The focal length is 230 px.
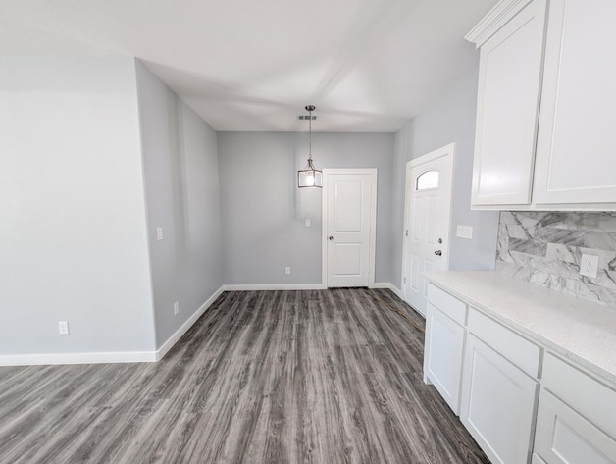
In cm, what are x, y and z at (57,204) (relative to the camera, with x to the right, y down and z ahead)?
(-215, -24, 198)

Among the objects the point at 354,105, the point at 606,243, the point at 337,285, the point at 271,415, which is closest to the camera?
the point at 606,243

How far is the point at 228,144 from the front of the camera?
3.80m

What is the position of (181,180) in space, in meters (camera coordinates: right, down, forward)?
(-1.46, -0.59, 2.69)

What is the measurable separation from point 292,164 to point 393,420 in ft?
11.2

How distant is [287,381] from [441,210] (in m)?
2.35

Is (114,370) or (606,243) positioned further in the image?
(114,370)

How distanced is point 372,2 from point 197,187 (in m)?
2.64

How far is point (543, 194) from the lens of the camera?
1228mm

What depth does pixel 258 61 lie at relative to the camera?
6.45ft

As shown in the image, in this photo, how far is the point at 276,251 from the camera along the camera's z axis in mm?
3996

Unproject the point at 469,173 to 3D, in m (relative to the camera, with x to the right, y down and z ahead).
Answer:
(1.50, -0.55, 2.14)

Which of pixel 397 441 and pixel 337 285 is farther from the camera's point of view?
pixel 337 285

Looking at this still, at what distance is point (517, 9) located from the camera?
1331 mm

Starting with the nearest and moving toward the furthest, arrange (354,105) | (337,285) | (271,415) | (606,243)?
(606,243) < (271,415) < (354,105) < (337,285)

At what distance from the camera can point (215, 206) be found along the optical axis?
3686mm

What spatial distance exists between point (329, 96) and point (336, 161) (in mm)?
1339

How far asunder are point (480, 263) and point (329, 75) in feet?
7.20

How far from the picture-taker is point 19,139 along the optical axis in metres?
1.93

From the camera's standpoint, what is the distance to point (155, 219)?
7.12 ft

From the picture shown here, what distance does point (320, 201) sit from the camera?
392 cm

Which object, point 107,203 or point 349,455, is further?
point 107,203

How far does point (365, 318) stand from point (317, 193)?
2079 millimetres
